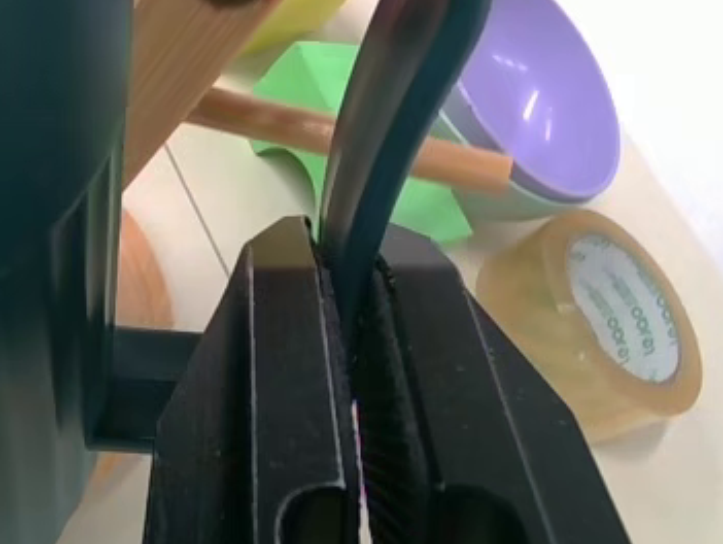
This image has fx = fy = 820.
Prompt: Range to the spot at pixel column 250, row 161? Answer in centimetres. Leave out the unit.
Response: 34.6

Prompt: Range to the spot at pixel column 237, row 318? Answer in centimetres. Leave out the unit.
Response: 7.4

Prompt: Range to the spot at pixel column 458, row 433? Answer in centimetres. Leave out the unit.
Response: 6.5

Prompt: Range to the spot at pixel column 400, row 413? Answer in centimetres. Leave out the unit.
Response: 6.7

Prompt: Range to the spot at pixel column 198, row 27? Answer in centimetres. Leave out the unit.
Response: 12.8

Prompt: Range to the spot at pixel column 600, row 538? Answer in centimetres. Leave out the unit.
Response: 6.2

